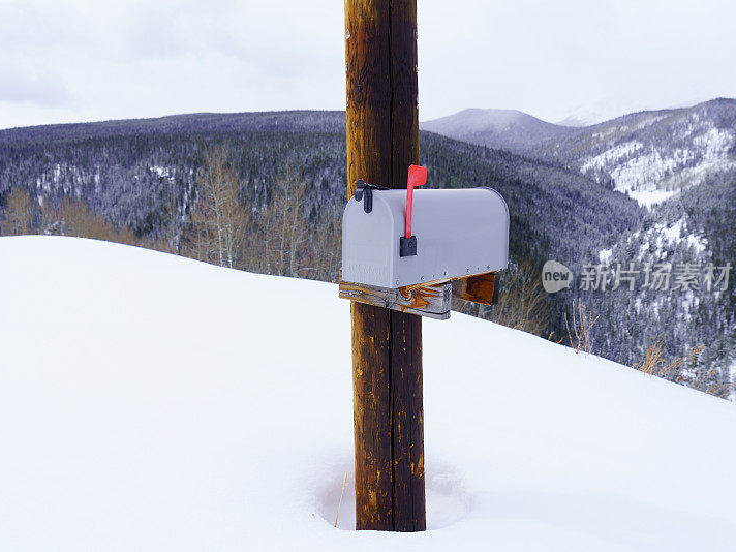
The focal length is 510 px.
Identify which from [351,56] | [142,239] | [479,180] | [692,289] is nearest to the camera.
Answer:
[351,56]

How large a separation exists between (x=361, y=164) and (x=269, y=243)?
33047 mm

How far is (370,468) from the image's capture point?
2.23 metres

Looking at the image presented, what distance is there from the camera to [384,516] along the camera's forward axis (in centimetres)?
224

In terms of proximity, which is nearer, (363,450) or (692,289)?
(363,450)

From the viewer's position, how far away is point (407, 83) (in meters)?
2.03

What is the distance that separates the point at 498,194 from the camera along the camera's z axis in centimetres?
222

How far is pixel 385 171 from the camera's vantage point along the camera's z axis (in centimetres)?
201

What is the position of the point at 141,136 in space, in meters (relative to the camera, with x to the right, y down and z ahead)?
(-33.69, -20.64, 75.39)

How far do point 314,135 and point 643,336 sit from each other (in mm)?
49509

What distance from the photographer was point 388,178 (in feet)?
6.61

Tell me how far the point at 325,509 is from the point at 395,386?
81 cm

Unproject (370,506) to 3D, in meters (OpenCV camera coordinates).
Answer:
(0.01, 1.01, 2.25)

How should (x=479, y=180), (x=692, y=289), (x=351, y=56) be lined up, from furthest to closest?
1. (x=692, y=289)
2. (x=479, y=180)
3. (x=351, y=56)

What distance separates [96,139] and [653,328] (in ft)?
273

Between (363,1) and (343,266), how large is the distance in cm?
102

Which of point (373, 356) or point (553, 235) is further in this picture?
point (553, 235)

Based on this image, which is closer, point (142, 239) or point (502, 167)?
point (142, 239)

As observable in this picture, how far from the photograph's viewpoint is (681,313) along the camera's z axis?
67.2m

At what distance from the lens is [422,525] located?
231 centimetres

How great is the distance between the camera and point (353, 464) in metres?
2.88

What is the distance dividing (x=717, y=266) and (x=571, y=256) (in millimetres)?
21311

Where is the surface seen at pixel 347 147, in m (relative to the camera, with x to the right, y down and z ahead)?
(-0.08, -0.54, 2.14)
